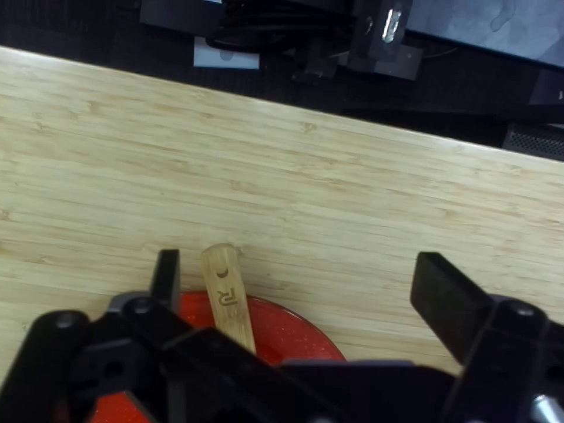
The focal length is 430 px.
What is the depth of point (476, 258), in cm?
33.0
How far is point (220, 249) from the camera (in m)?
0.27
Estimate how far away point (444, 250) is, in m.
0.33
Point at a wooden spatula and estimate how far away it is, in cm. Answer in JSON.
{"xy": [221, 266], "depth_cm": 26.9}
